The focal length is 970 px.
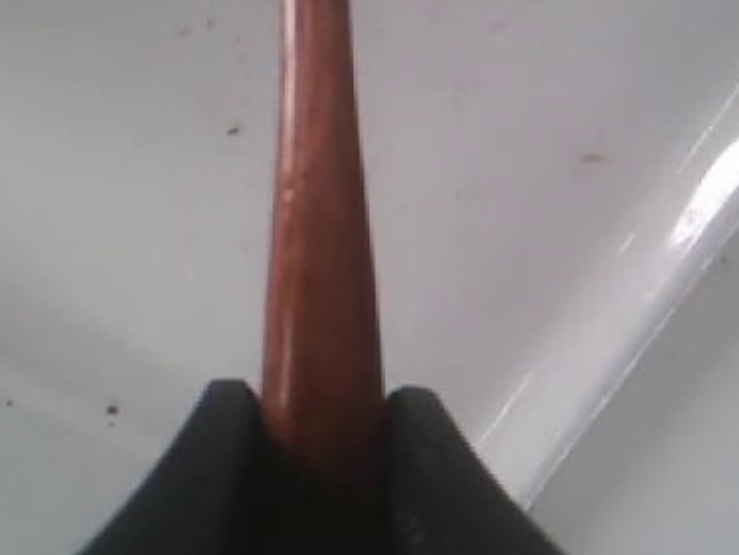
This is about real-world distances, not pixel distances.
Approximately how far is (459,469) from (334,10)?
0.06 m

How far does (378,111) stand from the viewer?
219 millimetres

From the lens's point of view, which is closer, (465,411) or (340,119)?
(340,119)

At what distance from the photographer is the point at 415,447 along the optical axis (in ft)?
0.34

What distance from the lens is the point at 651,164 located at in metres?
0.23

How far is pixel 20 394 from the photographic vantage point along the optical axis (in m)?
0.23

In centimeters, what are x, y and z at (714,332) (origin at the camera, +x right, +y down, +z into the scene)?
(8.3, 1.3, 24.2)

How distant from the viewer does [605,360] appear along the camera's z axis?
24.1cm

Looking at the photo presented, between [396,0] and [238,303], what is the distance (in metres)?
0.08

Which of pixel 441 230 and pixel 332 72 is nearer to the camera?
pixel 332 72

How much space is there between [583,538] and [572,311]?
0.198 feet

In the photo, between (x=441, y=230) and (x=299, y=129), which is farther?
(x=441, y=230)

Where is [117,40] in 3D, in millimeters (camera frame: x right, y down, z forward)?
(-55, -52, 209)

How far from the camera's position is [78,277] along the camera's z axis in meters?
0.22

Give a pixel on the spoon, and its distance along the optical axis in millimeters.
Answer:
[319, 166], 113 millimeters

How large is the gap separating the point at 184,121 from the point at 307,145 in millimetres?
109

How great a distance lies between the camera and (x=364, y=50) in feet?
0.71

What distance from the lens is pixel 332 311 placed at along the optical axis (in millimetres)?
111
